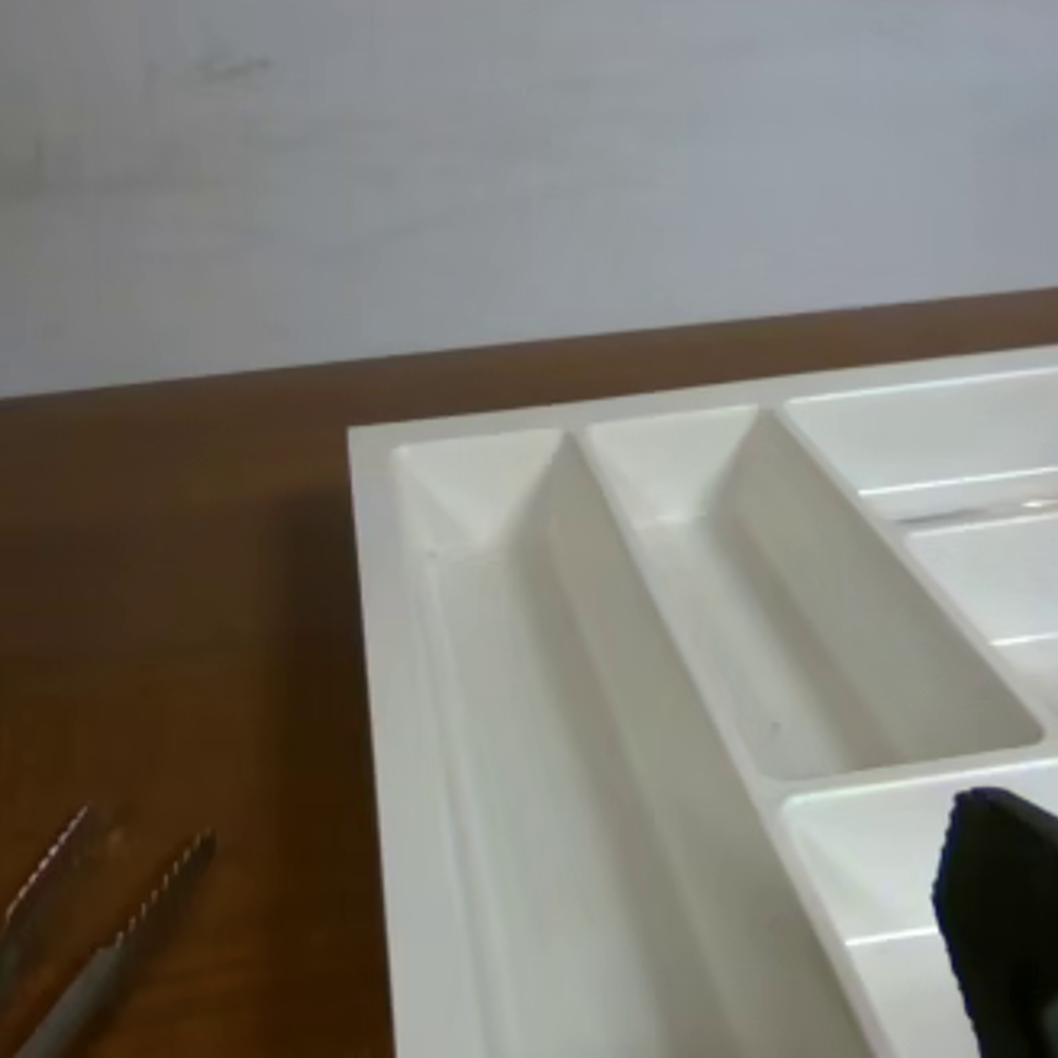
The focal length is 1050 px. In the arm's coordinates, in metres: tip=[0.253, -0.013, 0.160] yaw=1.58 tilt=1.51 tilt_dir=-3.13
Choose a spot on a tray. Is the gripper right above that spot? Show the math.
Tray: at (766, 608)
Spot straight below the gripper: below the picture
Gap right in the picture ≈ 0.107 m
Gap up in the picture ≈ 0.255 m
Picture right, in the arm's axes = (cos(yaw), sin(yaw)) = (cos(1.58), sin(1.58)) = (-0.009, 1.000)
Picture up, in the arm's axes = (-sin(yaw), cos(yaw)) = (-1.000, -0.009)
Move = gap right · picture right + gap up · picture up = 0.107 · (-0.009, 1.000) + 0.255 · (-1.000, -0.009) = (-0.256, 0.105) m
Goal = tip + move = (0.253, -0.013) + (-0.256, 0.105) = (-0.003, 0.092) m
Length of the move = √((-0.256)² + 0.105²) = 0.277 m
Lined up (within 0.02 m)? 0.277 ≥ 0.02, so no
